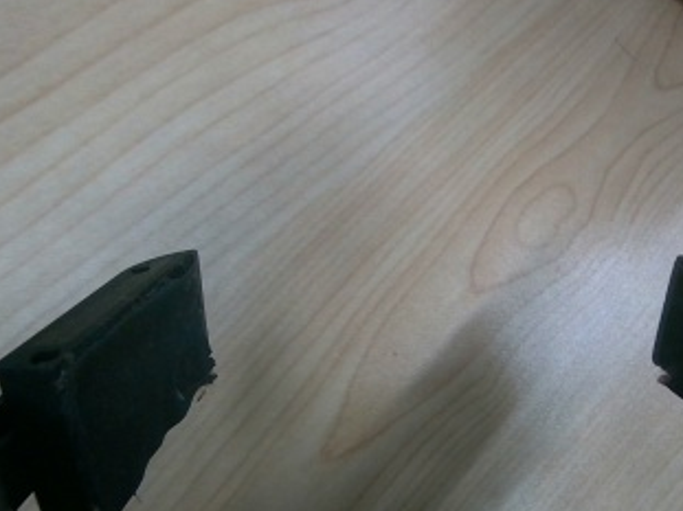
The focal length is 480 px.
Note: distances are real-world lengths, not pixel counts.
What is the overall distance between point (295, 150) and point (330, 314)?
48 mm

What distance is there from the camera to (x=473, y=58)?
0.487ft

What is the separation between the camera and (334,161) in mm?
135

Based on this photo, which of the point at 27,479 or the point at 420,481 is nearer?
the point at 27,479

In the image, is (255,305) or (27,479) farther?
(255,305)

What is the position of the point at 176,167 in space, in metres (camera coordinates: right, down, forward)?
(-0.044, -0.024, 0.132)

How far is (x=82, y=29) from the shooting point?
0.470 ft

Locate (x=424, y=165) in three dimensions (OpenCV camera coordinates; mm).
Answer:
(24, -26, 136)

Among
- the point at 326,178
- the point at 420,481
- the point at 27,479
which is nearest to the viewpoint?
the point at 27,479

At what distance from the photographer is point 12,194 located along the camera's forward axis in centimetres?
12.8

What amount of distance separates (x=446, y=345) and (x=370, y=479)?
3.7cm

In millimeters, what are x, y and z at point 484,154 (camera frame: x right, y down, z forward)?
(43, -30, 139)

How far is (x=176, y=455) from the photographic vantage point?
0.368 ft

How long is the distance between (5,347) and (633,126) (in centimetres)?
18.5

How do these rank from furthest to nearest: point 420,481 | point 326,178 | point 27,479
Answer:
1. point 326,178
2. point 420,481
3. point 27,479

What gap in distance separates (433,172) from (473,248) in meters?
0.03

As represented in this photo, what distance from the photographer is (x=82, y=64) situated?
0.14m

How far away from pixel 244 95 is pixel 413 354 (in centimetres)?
8.7

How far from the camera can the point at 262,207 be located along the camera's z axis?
130mm

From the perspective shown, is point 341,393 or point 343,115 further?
point 343,115

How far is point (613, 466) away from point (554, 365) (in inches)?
1.13

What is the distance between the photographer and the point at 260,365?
11.9cm

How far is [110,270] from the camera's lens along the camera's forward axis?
12.4 cm
